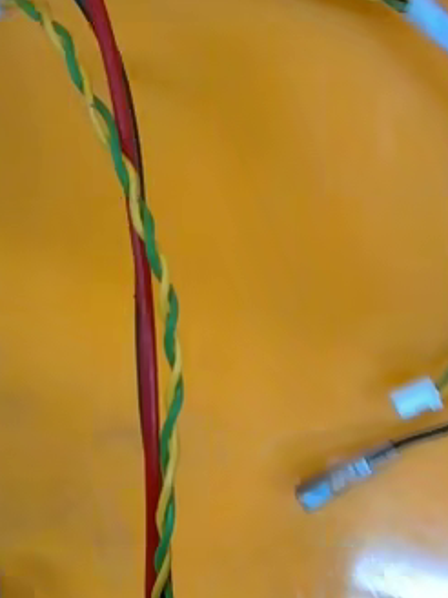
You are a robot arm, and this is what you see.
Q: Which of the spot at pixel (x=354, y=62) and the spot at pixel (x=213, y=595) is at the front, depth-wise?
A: the spot at pixel (x=354, y=62)
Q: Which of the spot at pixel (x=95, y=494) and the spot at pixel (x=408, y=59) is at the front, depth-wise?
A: the spot at pixel (x=408, y=59)
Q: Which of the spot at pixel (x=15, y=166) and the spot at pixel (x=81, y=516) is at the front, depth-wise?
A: the spot at pixel (x=15, y=166)
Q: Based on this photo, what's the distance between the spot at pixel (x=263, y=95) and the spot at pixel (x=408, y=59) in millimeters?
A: about 25 mm
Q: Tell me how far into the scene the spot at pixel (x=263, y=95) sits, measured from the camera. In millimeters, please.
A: about 128 mm
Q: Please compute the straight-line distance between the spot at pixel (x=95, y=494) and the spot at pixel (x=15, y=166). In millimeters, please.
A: about 74 mm
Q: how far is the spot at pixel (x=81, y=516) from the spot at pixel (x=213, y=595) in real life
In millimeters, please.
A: about 37 mm
